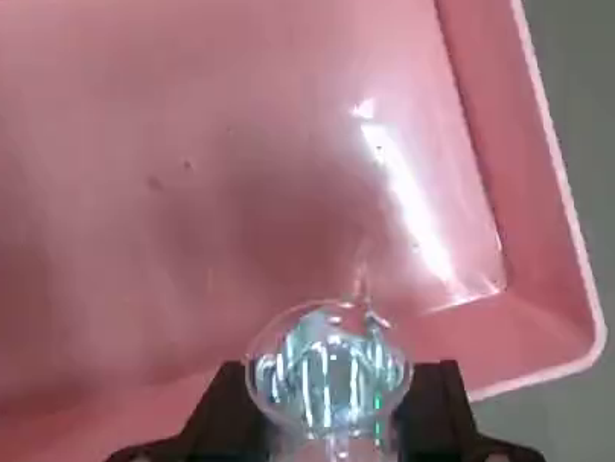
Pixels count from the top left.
(1) Could you check which is nearer to the camera, pixel [454, 87] or pixel [544, 234]?
1: pixel [544, 234] 2: pixel [454, 87]
Solution: 1
(2) I want to know how far pixel [361, 54] is from pixel [43, 290].
1: 0.392 meters 2: 0.212 meters
Solution: 2
(3) Pixel [84, 453] is it farther from camera than pixel [43, 290]?
1: No 2: Yes
Solution: 1
